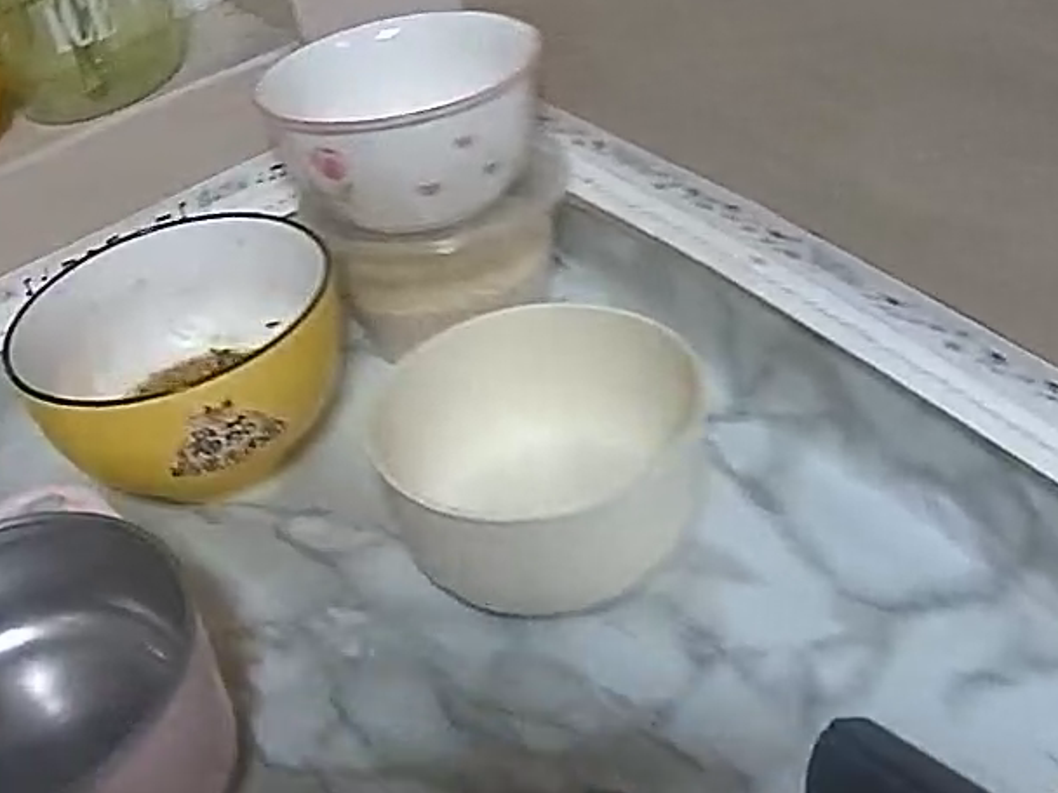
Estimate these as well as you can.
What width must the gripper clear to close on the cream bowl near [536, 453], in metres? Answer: Around 0.111 metres, I'd say.
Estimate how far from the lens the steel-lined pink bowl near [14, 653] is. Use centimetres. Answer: It's about 41.1 centimetres away.
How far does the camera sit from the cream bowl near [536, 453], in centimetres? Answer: 48.1 centimetres.
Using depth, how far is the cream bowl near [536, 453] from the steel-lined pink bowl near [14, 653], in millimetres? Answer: Close to 202 millimetres.
